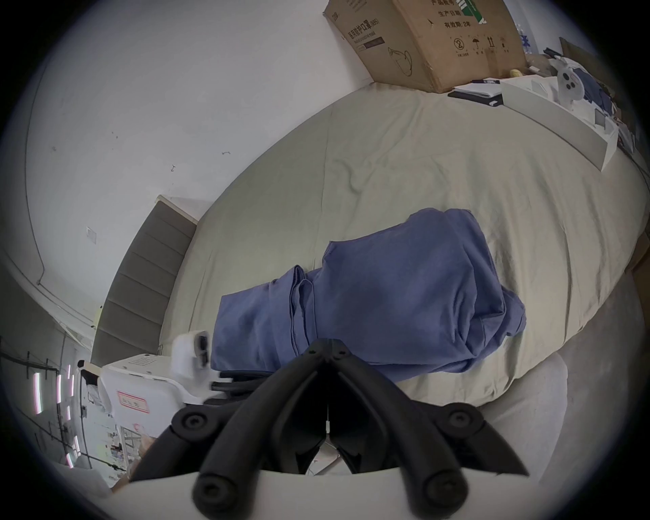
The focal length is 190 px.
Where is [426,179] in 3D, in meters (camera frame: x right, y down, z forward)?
(0.154, -0.123, 0.250)

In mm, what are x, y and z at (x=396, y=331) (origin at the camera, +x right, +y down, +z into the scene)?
(66, 65, 161)

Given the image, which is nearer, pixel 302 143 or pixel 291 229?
pixel 291 229

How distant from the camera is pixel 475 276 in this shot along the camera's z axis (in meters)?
0.134

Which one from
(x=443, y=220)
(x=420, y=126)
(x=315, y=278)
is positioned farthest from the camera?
(x=420, y=126)

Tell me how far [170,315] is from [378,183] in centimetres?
97.1

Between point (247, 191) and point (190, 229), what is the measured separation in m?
0.780

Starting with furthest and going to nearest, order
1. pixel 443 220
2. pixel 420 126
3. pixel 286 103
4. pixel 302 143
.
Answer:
pixel 286 103, pixel 302 143, pixel 420 126, pixel 443 220

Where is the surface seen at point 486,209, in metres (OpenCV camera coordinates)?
(0.199, -0.062, 0.177)

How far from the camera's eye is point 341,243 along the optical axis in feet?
0.872

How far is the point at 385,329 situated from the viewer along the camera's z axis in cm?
16.9

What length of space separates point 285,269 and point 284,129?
0.956 metres

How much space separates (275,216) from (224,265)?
206 millimetres

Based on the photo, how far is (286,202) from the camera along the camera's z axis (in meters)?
0.455

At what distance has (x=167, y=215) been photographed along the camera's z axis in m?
1.010

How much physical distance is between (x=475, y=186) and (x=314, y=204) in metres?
0.289

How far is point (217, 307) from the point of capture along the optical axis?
1.363 feet

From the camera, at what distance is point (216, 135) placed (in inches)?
33.09

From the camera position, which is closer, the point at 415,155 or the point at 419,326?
the point at 419,326

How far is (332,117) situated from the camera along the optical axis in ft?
2.088

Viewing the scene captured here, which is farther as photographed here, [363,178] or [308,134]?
[308,134]

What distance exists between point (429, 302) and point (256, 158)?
1185 mm

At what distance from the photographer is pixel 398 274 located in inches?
7.12
